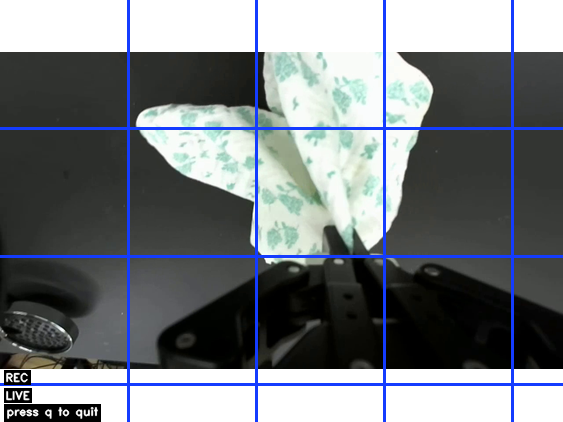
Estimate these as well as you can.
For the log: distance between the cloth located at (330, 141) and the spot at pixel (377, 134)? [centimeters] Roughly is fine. 3 cm
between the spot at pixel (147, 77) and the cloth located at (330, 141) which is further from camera the spot at pixel (147, 77)
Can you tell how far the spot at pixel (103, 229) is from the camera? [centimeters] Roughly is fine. 32 cm
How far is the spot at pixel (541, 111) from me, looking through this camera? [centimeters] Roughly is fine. 24 cm
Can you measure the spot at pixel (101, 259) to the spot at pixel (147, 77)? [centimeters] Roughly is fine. 22 cm
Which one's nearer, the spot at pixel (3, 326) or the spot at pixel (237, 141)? the spot at pixel (237, 141)
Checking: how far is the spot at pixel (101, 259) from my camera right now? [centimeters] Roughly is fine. 35 cm
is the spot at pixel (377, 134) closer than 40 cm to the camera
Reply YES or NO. YES
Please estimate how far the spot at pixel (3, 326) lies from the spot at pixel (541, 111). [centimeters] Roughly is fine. 58 cm
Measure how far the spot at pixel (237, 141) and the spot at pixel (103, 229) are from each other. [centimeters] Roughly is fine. 20 cm
